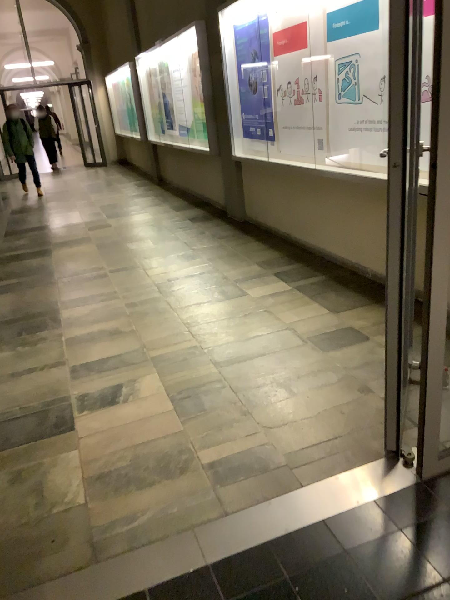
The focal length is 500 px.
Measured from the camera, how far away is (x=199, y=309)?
352 cm

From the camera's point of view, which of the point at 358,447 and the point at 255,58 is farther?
the point at 255,58

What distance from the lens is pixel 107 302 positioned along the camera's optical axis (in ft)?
12.7

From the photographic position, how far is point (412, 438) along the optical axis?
6.23 ft

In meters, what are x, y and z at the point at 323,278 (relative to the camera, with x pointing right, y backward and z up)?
(0.78, -3.90, 0.11)

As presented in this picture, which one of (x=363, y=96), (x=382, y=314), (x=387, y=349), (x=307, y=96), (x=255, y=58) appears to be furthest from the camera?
(x=255, y=58)

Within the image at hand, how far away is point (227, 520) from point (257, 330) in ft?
4.97

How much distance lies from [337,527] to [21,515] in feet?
3.76

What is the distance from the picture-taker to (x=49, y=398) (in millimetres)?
2621

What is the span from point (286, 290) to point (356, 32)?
5.82 feet

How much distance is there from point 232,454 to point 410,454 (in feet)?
2.25

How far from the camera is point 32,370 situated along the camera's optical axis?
2.95 meters

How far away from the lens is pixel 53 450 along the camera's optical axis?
220 cm

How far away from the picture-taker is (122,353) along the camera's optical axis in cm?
302

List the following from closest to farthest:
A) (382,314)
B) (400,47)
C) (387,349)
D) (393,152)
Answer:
(400,47), (393,152), (387,349), (382,314)

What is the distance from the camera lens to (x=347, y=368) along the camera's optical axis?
8.40ft

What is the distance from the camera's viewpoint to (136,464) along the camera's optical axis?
6.72 ft

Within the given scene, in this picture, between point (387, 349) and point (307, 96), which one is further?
point (307, 96)

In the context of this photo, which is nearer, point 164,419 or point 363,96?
point 164,419

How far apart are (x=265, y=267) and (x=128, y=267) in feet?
4.23

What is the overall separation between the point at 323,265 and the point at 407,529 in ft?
9.16

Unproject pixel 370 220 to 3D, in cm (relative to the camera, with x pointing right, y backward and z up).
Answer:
(104, -355, 52)

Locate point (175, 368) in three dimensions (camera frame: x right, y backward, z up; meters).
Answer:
(-0.27, -2.78, -0.42)
